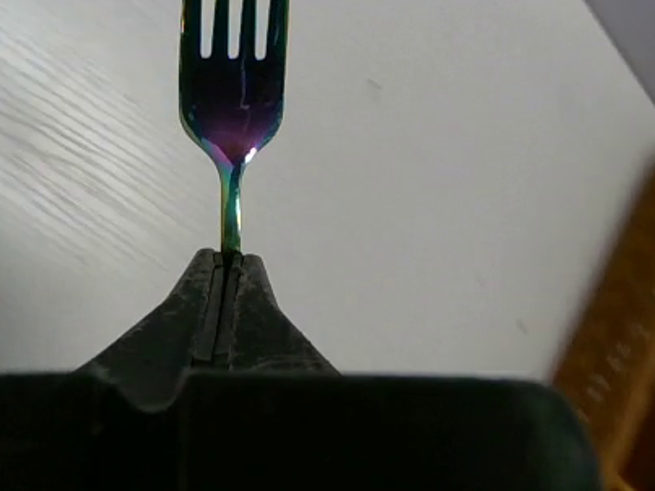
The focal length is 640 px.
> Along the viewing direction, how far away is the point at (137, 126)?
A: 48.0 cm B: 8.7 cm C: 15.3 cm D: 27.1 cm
D
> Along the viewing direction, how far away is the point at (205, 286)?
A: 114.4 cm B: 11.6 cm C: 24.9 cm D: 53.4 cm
B
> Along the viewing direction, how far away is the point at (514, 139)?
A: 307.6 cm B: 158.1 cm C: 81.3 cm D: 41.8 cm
D
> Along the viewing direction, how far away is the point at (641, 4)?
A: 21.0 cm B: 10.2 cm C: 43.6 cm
C
